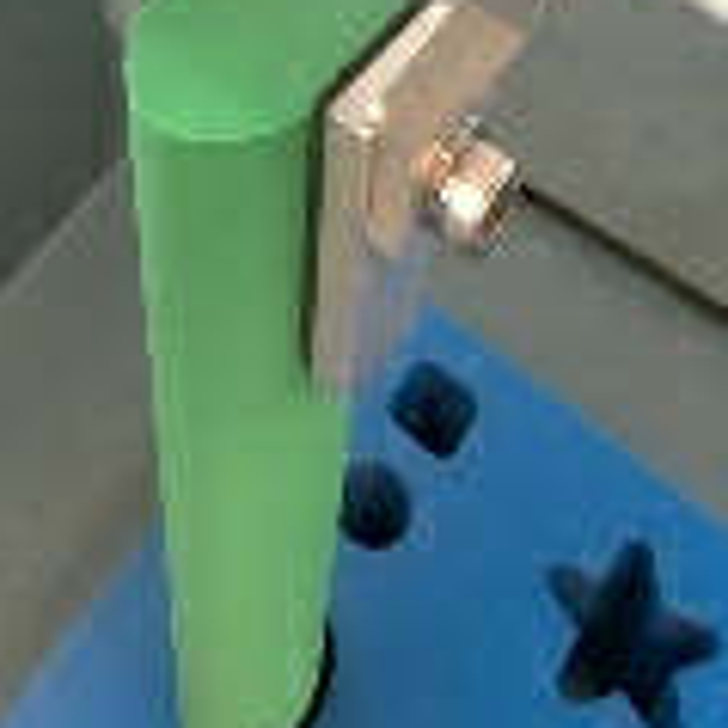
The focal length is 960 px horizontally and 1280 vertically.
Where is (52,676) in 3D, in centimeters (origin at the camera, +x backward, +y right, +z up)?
(-23.2, -7.9, -6.0)

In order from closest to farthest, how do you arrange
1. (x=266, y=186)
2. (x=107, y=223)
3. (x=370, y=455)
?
(x=266, y=186) → (x=370, y=455) → (x=107, y=223)

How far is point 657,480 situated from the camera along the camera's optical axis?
287 mm

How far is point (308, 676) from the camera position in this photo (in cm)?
20.2

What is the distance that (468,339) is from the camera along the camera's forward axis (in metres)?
0.30

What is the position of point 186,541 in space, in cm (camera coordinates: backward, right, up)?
(-16.1, -3.1, -2.3)

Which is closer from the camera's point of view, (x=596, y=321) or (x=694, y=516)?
(x=694, y=516)

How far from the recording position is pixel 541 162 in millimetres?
404

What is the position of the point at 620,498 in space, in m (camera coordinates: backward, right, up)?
(-0.282, 0.071, -0.029)

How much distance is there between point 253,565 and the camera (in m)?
0.16

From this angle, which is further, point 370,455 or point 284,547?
point 370,455

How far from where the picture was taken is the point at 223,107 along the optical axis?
0.11 m

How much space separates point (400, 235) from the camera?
117mm

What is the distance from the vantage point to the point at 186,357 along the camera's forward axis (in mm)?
132

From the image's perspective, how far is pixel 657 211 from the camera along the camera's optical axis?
1.281 ft

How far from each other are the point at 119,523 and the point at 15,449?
4.4 centimetres

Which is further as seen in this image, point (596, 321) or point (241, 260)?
point (596, 321)

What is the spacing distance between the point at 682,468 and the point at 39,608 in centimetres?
22.5

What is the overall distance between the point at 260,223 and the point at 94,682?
0.15 m

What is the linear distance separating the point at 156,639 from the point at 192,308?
0.13 metres

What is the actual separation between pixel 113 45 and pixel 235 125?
0.29 m

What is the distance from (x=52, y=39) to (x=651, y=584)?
0.25 meters

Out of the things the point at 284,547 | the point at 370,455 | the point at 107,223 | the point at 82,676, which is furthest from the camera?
the point at 107,223
